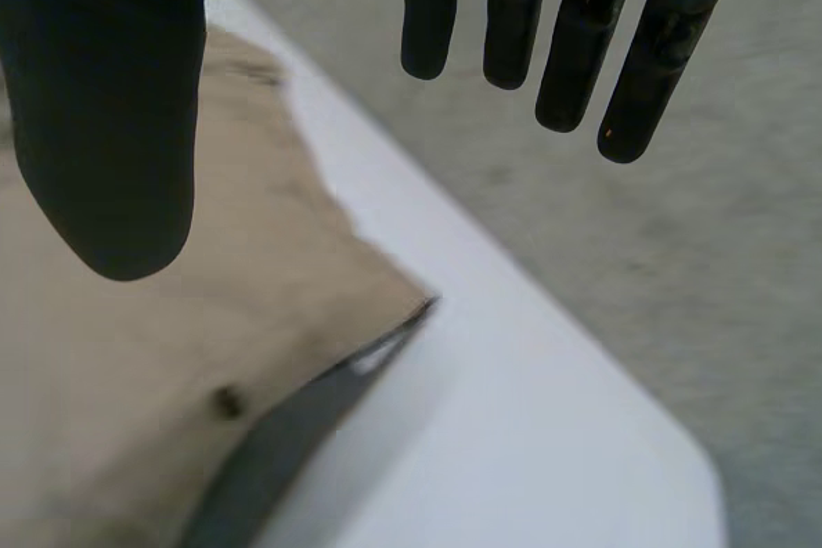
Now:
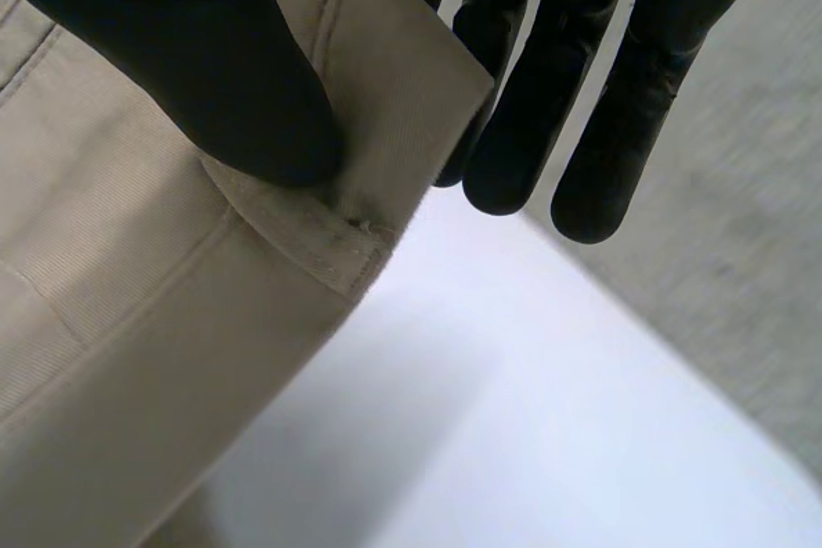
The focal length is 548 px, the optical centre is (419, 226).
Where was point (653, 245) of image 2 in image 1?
[576, 244]
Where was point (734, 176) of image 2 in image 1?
[644, 185]
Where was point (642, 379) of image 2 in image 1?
[560, 360]
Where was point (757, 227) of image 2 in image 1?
[662, 230]
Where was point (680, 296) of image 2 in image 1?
[597, 290]
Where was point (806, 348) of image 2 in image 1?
[699, 335]
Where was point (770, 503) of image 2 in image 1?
[661, 465]
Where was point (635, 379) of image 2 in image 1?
[554, 360]
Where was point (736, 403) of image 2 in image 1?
[642, 384]
